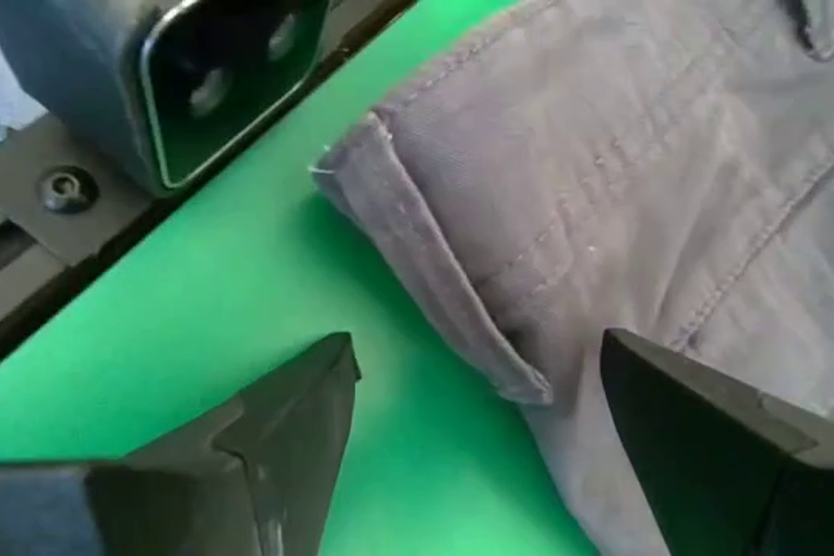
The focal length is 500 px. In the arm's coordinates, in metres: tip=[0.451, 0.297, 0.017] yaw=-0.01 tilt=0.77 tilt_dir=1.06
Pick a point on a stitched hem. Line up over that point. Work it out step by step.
Stitched hem: at (461, 294)
Spot straight below the gripper: (474, 364)
Error right in the picture ≈ -0.013 m
Error up in the picture ≈ 0.010 m
Picture right, in the arm's axes = (cos(yaw), sin(yaw)) = (cos(-0.01), sin(-0.01)) = (1.000, -0.010)
Picture up, in the arm's axes = (-sin(yaw), cos(yaw)) = (0.010, 1.000)
Move = error right × picture right + error up × picture up = -0.013 × (1.000, -0.010) + 0.010 × (0.010, 1.000) = (-0.013, 0.010) m
New position = tip + move = (0.451, 0.297) + (-0.013, 0.010) = (0.438, 0.307) m
Distance to move = √((-0.013)² + 0.010²) = 0.016 m
Lined up before moving (within 0.02 m)? 0.016 < 0.02, so yes
